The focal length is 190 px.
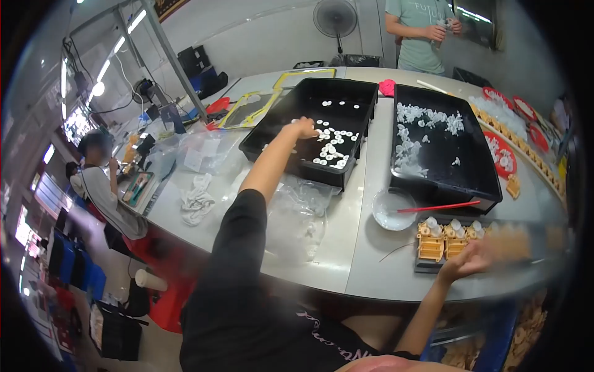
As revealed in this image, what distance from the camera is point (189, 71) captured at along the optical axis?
2.03 m

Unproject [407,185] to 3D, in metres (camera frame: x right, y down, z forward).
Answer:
(0.267, 0.005, 0.375)

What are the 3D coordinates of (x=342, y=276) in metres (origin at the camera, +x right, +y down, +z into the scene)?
(0.115, 0.205, 0.374)

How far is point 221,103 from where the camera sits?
1023 millimetres

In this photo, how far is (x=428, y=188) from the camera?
341mm

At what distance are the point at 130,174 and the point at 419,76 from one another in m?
1.83

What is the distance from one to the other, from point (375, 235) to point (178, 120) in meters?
1.10

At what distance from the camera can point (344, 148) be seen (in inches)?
23.14

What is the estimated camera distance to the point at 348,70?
0.96 meters

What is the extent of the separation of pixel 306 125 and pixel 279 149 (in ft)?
0.51

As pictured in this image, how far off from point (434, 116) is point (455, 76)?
1.18 meters

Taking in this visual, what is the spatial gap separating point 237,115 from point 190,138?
27.7cm

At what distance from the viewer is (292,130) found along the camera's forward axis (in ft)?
1.52

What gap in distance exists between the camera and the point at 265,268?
0.41m

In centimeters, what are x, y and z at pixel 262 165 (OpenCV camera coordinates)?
(-5.6, -3.5, 37.9)

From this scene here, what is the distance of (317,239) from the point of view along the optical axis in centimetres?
44.1

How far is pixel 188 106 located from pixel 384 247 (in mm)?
1211

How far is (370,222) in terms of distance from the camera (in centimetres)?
43.4
